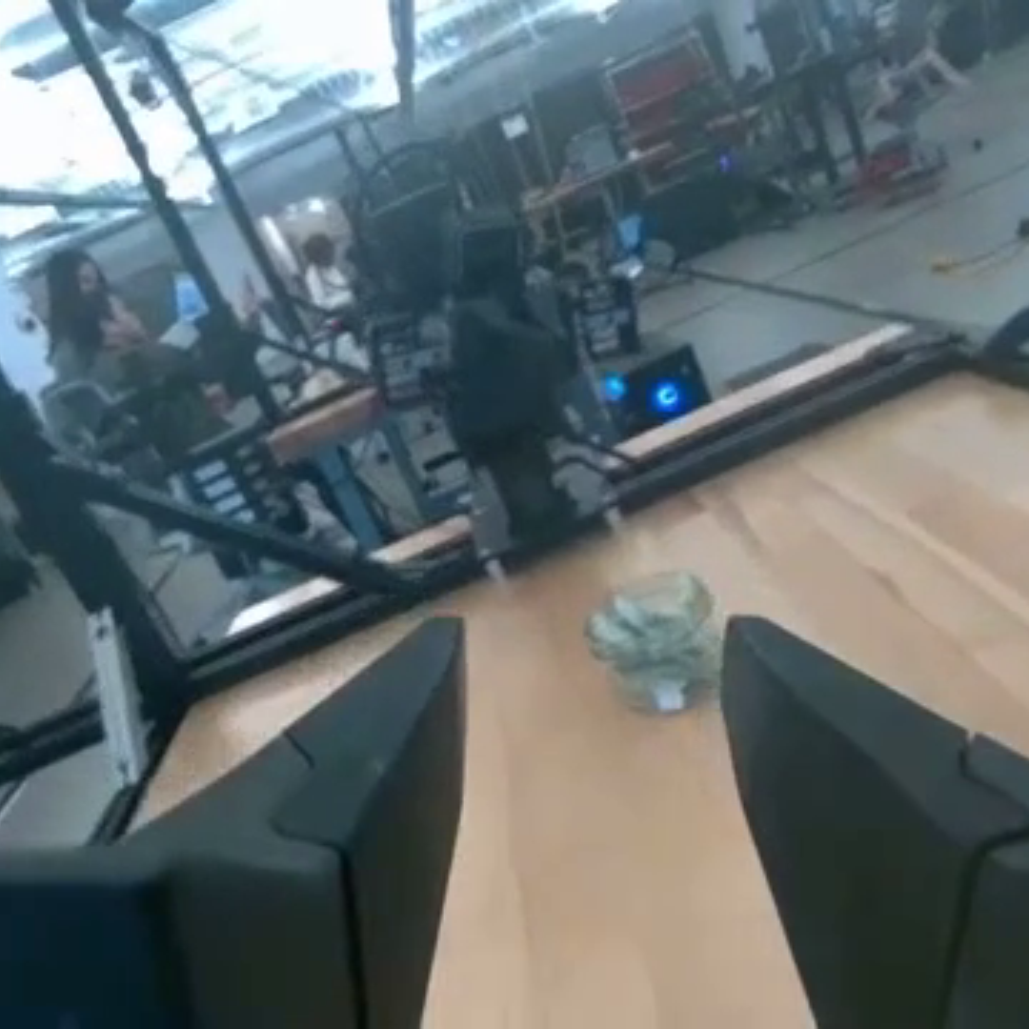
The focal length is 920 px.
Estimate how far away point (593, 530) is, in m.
0.756
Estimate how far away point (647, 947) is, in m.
0.348
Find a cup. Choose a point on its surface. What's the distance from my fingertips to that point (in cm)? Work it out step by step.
Where the fingertips would meet: pixel (601, 665), depth ≈ 10.9 cm
Cup: pixel (655, 641), depth ≈ 47.4 cm
Ahead = object depth - fingertip depth = 47.4 - 10.9 = 36.5 cm
Right of the fingertips ≈ 6.4 cm
Down from the fingertips ≈ 5.0 cm
Total distance = √(ahead² + right² + down²) = √(36.5² + 6.4² + 5.0²) = 37.4 cm
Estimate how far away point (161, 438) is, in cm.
208.4
